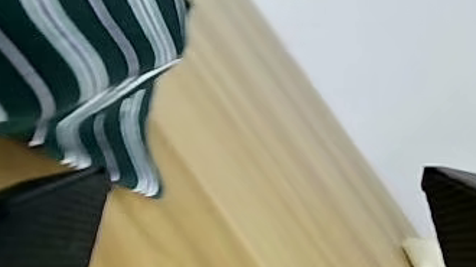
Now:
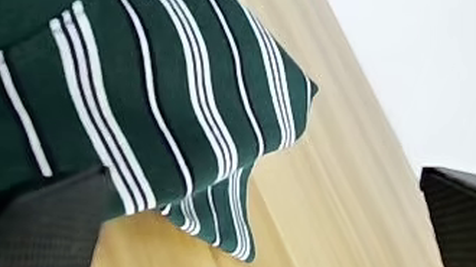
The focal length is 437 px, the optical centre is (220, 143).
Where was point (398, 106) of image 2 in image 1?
[304, 57]
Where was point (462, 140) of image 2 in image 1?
[366, 81]
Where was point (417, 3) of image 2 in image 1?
out of view
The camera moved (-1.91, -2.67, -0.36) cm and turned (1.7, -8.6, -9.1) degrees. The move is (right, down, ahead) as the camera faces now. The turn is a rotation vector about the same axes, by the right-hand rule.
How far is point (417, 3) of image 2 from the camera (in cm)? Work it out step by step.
Same point in image 1: out of view, so can't triangulate
Depth ≈ 61.9 cm
